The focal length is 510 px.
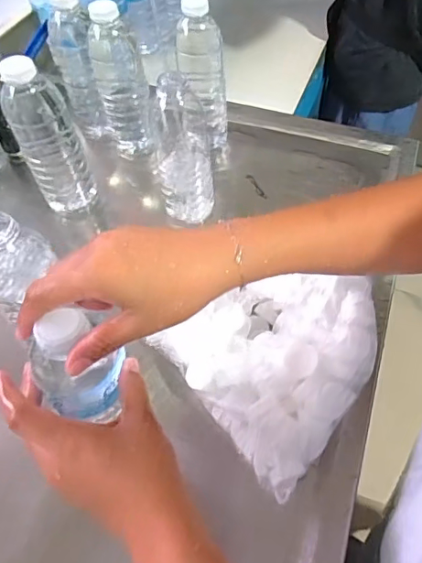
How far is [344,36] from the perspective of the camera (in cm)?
85.7

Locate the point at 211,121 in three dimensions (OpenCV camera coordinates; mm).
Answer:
(1, -220, 689)

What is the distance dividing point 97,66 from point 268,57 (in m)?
0.398

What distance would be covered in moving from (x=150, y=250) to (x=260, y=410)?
0.634 ft

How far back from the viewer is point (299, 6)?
3.234ft

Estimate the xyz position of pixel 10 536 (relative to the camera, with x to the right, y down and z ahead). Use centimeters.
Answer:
(-17.9, 23.3, 57.4)

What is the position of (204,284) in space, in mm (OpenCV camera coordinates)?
(-2, 0, 350)

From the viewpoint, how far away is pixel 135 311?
35.2 centimetres

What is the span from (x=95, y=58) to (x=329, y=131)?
1.084ft

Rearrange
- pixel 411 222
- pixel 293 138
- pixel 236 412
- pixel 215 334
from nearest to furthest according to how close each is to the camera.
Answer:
pixel 411 222 → pixel 236 412 → pixel 215 334 → pixel 293 138

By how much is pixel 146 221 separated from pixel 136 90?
173 millimetres

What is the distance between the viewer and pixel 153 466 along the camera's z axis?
37.7cm

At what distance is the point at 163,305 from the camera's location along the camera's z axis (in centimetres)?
35.1

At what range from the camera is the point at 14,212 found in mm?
765

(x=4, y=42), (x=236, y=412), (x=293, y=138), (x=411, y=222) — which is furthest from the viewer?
(x=4, y=42)

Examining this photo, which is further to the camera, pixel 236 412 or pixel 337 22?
pixel 337 22

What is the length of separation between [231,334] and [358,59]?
61.0cm

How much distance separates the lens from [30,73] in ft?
1.723

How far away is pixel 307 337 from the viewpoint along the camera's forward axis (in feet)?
1.637

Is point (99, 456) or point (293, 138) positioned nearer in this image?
point (99, 456)

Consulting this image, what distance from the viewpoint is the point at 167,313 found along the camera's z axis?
1.160ft

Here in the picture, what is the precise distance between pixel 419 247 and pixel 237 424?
0.760 feet
